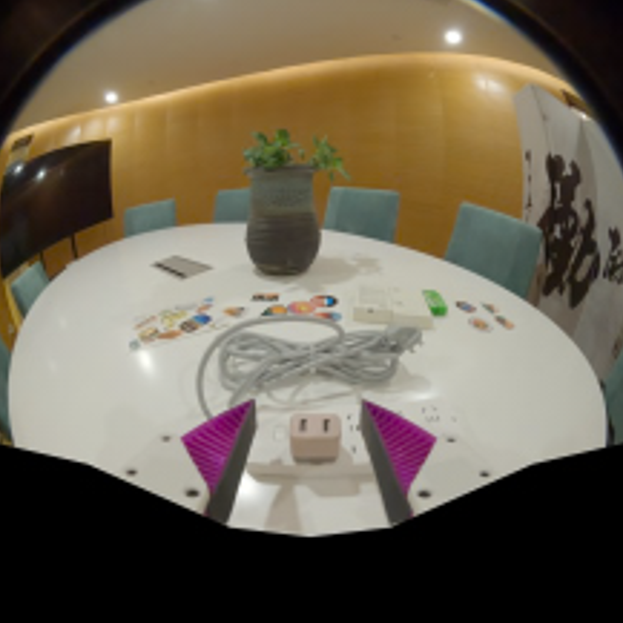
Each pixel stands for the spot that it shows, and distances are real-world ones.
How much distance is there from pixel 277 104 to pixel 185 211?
1792mm

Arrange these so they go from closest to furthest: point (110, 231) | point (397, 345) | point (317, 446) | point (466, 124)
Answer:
point (317, 446)
point (397, 345)
point (466, 124)
point (110, 231)

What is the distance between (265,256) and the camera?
59.2cm

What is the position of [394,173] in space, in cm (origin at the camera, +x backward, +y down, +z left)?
(-215.6, -138.5, -84.0)

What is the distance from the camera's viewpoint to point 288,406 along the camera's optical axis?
286 mm

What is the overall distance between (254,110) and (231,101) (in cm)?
34.9

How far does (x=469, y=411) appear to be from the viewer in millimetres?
257

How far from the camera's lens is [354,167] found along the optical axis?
238.2 cm

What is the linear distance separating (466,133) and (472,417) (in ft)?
8.108

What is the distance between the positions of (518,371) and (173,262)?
1001 millimetres

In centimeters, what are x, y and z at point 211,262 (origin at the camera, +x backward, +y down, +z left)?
(-76.6, -15.9, 32.8)

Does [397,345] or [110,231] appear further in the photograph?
[110,231]

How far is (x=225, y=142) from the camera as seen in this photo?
2430mm

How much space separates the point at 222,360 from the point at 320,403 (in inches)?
5.27

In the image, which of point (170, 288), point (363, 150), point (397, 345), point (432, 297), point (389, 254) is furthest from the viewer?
point (363, 150)

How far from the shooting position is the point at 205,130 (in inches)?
89.91

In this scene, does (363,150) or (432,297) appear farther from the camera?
(363,150)

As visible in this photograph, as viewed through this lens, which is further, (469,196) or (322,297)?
(469,196)

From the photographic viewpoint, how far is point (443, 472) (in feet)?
0.235

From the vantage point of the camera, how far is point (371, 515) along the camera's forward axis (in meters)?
0.163

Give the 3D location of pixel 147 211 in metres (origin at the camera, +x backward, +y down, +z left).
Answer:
(-1.528, -0.779, 1.274)

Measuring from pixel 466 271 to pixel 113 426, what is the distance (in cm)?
97.5

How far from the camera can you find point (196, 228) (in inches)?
55.31
